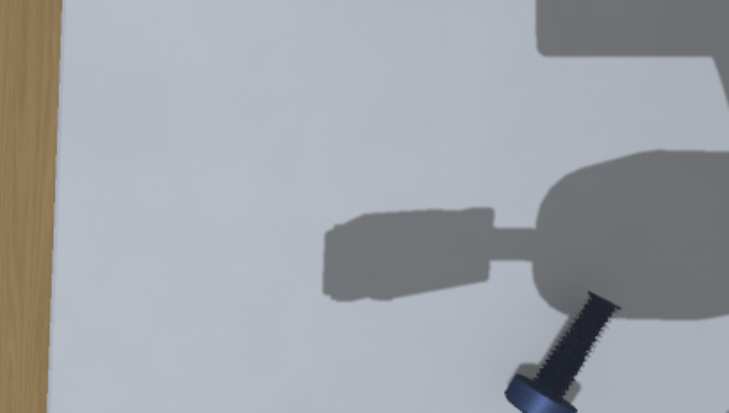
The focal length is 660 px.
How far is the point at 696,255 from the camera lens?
0.821 ft

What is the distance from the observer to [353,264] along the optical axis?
9.23 inches

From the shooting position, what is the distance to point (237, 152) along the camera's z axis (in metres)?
0.225

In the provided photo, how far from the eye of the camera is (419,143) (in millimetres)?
233

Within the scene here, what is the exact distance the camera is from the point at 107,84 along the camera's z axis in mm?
217

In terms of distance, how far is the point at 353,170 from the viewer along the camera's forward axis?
0.231 meters

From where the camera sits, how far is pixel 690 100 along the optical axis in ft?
0.801

